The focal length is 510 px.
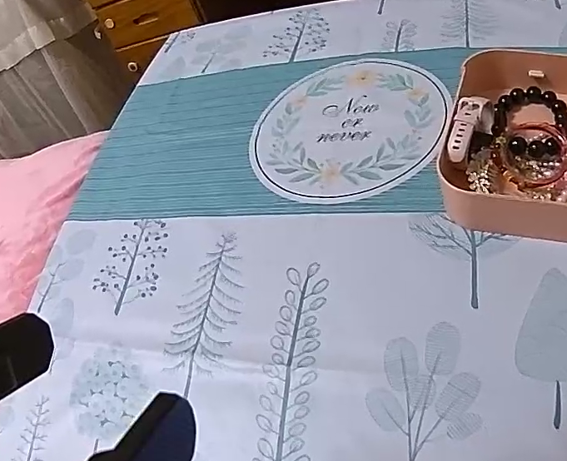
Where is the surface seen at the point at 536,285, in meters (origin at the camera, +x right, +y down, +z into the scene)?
(0.179, 0.040, 0.329)

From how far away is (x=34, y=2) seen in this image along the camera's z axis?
4.195 ft

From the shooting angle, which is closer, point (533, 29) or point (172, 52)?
point (533, 29)

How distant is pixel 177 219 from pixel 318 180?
146mm

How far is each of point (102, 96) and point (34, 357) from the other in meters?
1.587

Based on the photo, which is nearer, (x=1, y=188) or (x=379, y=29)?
(x=379, y=29)

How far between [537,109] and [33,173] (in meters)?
0.888

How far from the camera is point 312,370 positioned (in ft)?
1.165

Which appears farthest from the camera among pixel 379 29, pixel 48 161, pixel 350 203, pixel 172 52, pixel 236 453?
pixel 48 161

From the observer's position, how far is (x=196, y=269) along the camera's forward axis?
1.480 feet

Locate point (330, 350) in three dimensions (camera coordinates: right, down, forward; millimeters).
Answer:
(33, 86, 359)

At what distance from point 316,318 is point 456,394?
12.0 centimetres

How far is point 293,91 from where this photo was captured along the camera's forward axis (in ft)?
1.832

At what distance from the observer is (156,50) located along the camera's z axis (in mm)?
1439

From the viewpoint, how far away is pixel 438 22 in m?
0.556

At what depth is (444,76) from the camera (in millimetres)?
493

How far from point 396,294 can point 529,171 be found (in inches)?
5.72

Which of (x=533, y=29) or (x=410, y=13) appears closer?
(x=533, y=29)

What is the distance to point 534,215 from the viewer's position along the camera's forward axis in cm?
33.1

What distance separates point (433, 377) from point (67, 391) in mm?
325

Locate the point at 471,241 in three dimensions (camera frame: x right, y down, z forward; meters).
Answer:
(0.143, 0.008, 0.370)

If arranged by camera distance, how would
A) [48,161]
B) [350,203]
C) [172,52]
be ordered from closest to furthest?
[350,203] < [172,52] < [48,161]

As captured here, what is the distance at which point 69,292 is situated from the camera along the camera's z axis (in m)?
0.498
